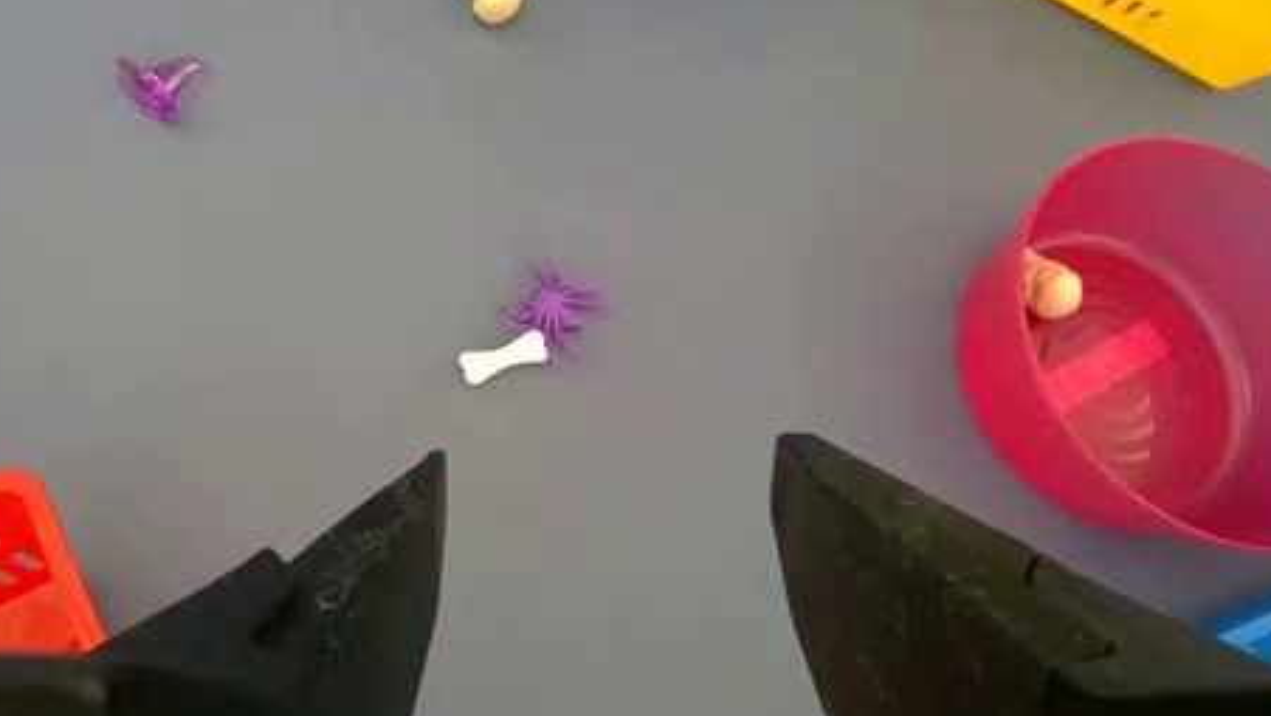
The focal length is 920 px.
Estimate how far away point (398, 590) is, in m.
0.081
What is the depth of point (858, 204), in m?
0.296
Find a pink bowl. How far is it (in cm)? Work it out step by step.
Location: (1187, 342)
Opposite edges: (1178, 139), (1178, 531)
Size in pixels = 531 - 139 = 392 px
True size: about 11.6 cm
Depth = focal length * true size / size in pixels = 920 * 11.6 / 392 = 27.2 cm
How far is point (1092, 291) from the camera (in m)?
0.293
